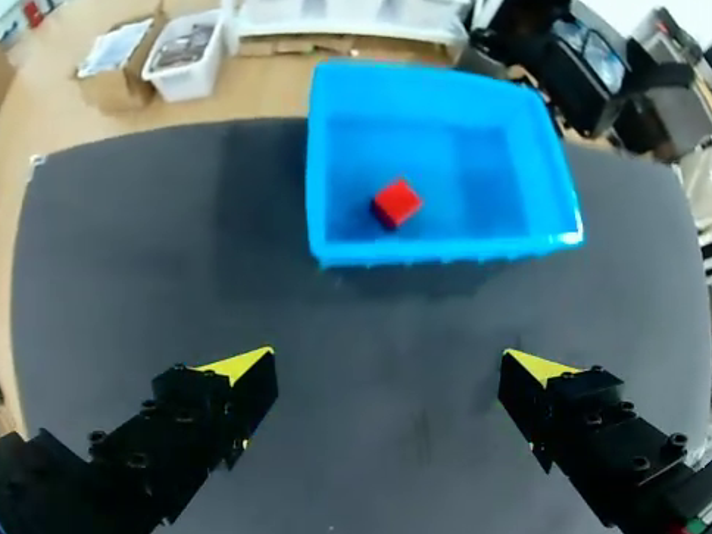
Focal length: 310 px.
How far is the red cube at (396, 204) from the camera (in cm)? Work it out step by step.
Physical span ≈ 3.2 cm
Edge pixels: (382, 188), (408, 218)
Span in the image = √((408 − 382)² + (218 − 188)²) = 40 px
Distance from the camera = focal length × physical span ÷ span in the image = 310 × 3.2 ÷ 40 = 24.8 cm
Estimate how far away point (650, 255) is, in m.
0.355
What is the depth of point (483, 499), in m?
0.218
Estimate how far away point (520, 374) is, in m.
0.085
